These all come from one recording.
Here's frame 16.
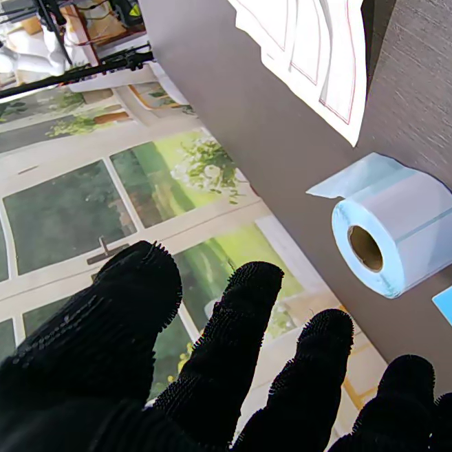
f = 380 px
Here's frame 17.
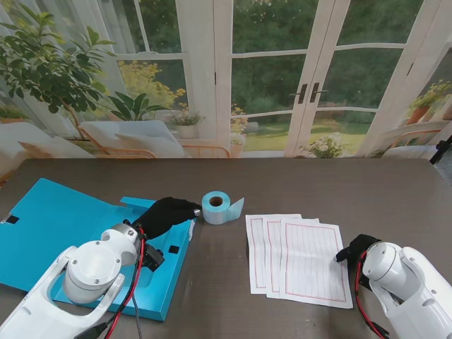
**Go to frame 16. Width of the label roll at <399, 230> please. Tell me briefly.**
9.9 cm

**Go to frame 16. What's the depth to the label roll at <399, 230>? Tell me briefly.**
The depth is 26.5 cm.

